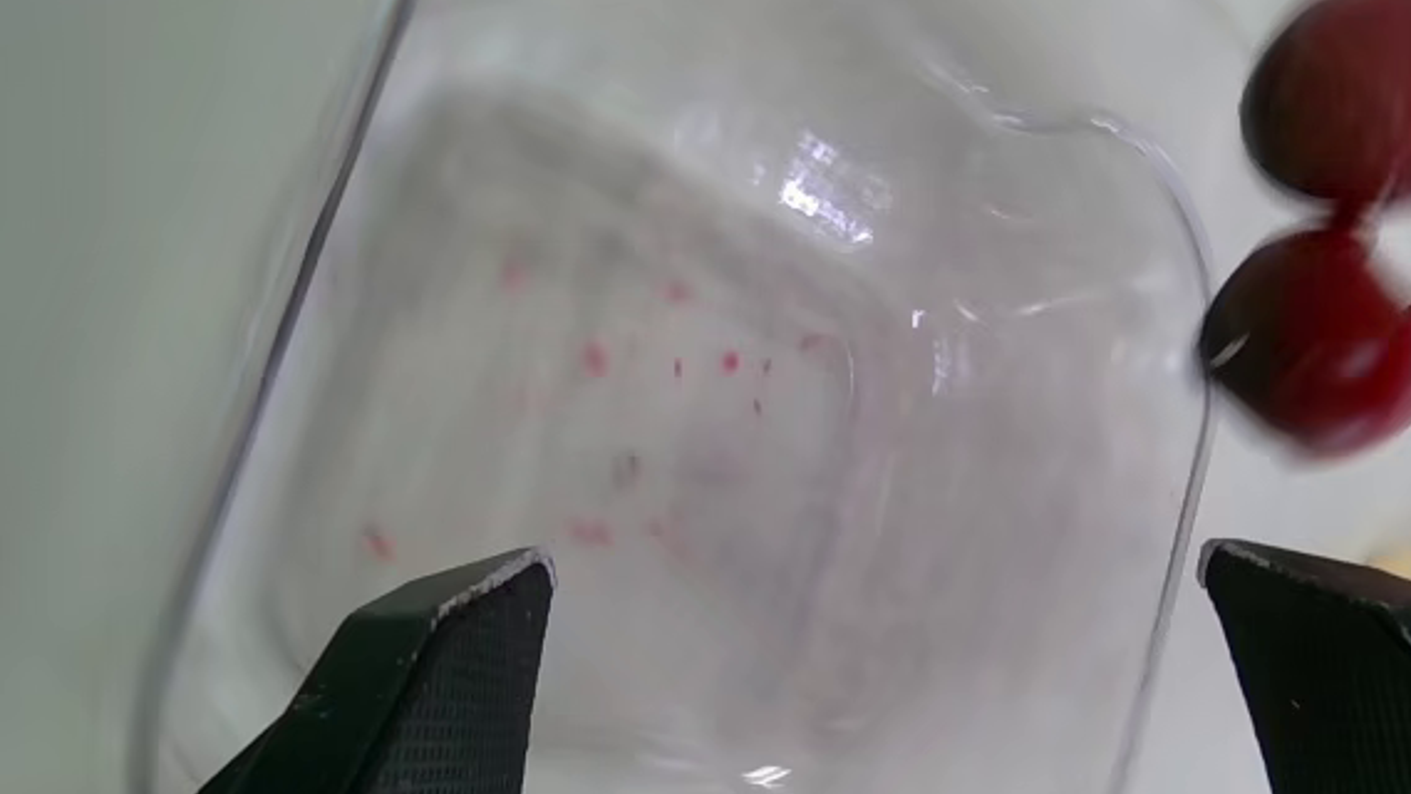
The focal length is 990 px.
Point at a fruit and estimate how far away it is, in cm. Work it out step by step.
Location: (1315, 346)
Endpoints: (1245, 264), (1397, 431)
Size in pixels = sqrt((1397 - 1245)^2 + (431 - 264)^2) = 226 px
Physical size: about 2.7 cm
Depth = focal length * physical size / size in pixels = 990 * 2.7 / 226 = 11.8 cm
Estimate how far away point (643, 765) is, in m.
0.197
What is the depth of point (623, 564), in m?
0.192
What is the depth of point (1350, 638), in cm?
7.6
